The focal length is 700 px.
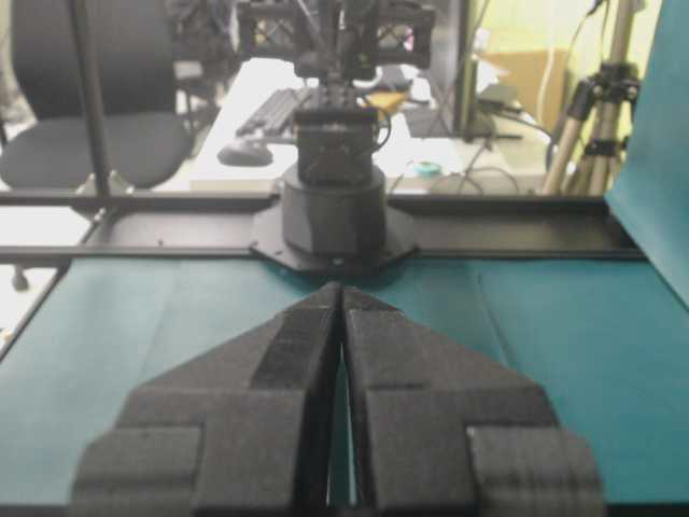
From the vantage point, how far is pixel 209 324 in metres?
0.69

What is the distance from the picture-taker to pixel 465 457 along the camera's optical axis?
78mm

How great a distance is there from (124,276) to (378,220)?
0.29 metres

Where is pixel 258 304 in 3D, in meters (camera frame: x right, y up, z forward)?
(-0.083, -0.037, 0.719)

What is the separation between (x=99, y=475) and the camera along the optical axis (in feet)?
0.26

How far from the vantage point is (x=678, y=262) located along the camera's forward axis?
74.2cm

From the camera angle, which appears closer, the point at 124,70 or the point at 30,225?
the point at 30,225

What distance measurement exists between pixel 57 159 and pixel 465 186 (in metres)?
1.09

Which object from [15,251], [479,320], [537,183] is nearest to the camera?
[479,320]

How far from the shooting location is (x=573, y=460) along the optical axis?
78mm

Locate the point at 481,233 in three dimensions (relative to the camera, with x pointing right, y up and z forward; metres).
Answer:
(0.176, 0.044, 0.870)

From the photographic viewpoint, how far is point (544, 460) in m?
0.08

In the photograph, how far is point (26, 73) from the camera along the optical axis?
1953 millimetres

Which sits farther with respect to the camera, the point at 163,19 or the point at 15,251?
the point at 163,19

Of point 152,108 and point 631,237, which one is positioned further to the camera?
point 152,108

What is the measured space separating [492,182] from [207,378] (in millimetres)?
1094

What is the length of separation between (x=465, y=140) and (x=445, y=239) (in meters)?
0.56

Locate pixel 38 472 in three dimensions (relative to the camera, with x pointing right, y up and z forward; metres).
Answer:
(-0.222, -0.150, 0.515)

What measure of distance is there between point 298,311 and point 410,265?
2.195 ft

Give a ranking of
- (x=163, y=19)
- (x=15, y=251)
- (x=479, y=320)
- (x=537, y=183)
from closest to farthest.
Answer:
(x=479, y=320)
(x=15, y=251)
(x=537, y=183)
(x=163, y=19)

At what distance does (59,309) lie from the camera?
2.340 ft

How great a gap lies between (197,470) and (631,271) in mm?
782

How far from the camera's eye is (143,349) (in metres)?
0.65
